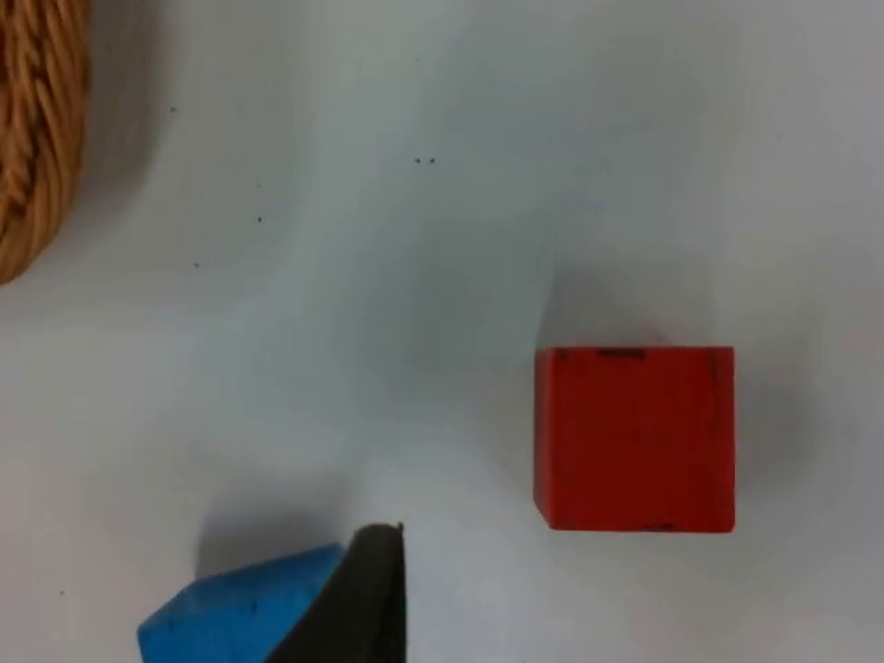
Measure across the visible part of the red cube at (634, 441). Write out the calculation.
True span ≈ 4.9 cm
Edge pixels: (634, 347), (634, 531)
Span in pixels = 531 − 347 = 184 px
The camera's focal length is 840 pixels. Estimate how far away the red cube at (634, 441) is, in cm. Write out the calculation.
Depth = focal length × true span ÷ span in pixels = 840 × 4.9 ÷ 184 = 22.4 cm
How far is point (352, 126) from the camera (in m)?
0.28
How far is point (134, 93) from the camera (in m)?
0.28
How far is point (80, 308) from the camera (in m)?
0.28
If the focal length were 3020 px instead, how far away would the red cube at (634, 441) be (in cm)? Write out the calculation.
Depth = focal length × true span ÷ span in pixels = 3020 × 4.9 ÷ 184 = 80.4 cm
